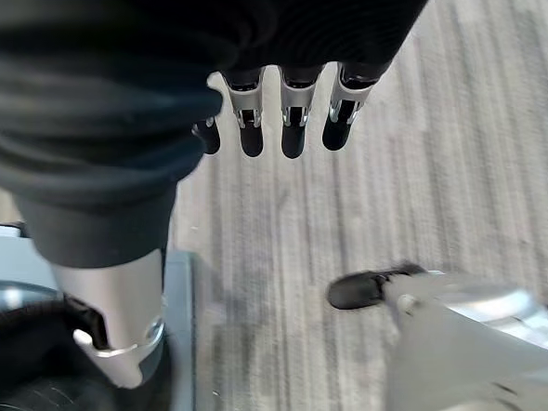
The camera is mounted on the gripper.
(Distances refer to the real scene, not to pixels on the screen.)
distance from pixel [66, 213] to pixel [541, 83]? 31.5 inches
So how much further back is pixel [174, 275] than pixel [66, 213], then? 20.7 inches
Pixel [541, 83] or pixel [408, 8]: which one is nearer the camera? pixel [408, 8]
